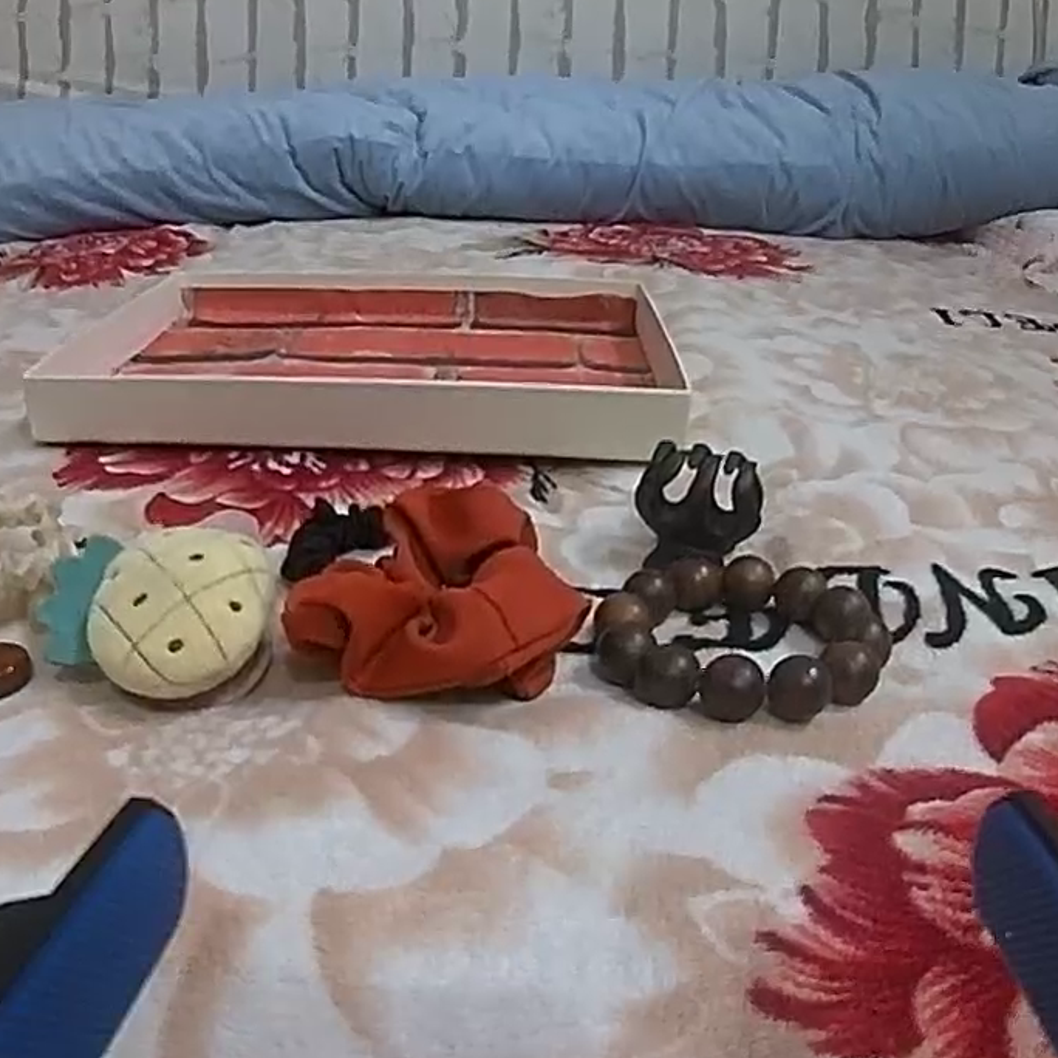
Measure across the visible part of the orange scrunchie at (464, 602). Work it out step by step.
Physical size: about 6.8 cm
Edge pixels: (358, 694), (534, 538)
Apparent size = sqrt((534 - 358)^2 + (694 - 538)^2) = 235 px
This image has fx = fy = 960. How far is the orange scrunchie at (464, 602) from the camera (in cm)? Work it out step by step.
Depth = focal length * physical size / apparent size = 960 * 6.8 / 235 = 27.8 cm
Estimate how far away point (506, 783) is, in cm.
24.0
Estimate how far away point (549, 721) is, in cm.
26.5
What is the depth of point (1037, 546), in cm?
38.0
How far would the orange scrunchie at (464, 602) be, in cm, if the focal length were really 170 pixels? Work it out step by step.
Depth = focal length * physical size / apparent size = 170 * 6.8 / 235 = 4.9 cm
